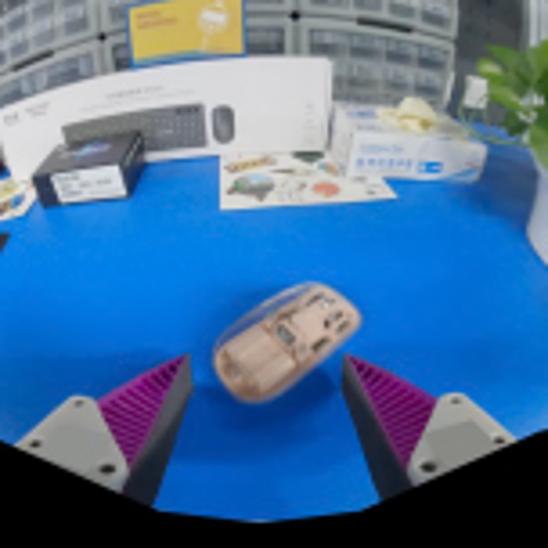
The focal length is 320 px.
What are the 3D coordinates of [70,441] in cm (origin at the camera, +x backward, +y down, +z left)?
(-7.1, 5.5, 6.1)

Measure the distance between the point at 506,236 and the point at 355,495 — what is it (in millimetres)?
339

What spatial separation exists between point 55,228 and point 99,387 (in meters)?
0.23

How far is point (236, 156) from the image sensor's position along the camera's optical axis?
1.378 ft

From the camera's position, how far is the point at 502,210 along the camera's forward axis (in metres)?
0.35

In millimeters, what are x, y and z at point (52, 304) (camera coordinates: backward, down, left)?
(-238, 35, 203)

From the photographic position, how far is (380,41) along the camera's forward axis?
0.37 metres

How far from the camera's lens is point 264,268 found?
277 mm

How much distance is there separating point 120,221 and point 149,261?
85mm

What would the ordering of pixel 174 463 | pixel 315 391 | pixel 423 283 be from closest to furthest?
pixel 174 463, pixel 315 391, pixel 423 283

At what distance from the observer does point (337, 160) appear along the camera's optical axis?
16.04 inches

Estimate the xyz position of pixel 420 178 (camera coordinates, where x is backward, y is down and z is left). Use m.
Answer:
(-0.389, -0.126, -0.204)

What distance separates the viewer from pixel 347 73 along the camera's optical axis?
407 mm

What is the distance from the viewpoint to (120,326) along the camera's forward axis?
23.0 centimetres

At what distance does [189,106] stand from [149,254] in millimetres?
214

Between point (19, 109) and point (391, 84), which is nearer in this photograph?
point (19, 109)

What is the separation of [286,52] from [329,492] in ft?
1.65

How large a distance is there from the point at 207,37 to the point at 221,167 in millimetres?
176

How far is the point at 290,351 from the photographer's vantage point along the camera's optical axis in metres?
0.21

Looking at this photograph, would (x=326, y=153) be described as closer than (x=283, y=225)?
No

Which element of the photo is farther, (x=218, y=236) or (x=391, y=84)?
(x=391, y=84)

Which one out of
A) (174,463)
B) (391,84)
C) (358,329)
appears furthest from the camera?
(391,84)

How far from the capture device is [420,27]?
0.34 m
